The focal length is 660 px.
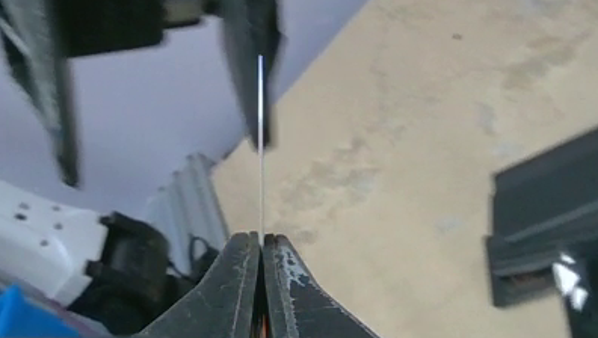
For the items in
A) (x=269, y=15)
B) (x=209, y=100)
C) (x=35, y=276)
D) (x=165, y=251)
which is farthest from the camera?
(x=209, y=100)

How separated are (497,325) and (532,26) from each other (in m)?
0.251

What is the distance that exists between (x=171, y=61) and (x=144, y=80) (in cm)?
4.1

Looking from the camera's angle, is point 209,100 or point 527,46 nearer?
point 527,46

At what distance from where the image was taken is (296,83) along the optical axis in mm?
767

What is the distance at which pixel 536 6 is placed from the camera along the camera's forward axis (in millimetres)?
538

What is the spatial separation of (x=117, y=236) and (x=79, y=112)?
0.296 metres

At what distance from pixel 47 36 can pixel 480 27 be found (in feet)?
1.524

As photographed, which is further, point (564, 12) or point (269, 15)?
point (564, 12)

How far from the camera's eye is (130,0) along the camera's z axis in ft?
0.765

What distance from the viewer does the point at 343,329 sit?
0.291 feet

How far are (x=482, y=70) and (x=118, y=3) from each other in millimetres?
381

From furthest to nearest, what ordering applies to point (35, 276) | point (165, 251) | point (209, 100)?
point (209, 100)
point (165, 251)
point (35, 276)

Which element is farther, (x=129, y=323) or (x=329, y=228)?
(x=329, y=228)

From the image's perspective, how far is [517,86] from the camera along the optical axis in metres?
0.506

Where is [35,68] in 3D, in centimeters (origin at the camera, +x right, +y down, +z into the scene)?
(-7.5, -2.8, 18.1)

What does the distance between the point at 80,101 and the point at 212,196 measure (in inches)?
7.64

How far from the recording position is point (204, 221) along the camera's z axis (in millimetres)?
744

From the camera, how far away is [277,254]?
0.407 ft

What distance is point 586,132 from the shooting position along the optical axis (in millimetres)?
412

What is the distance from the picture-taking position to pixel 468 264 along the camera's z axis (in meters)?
0.453

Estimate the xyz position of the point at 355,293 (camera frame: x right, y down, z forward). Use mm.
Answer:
(43, 96, 517)

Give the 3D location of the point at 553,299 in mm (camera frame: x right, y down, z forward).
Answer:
(149, 76, 395)
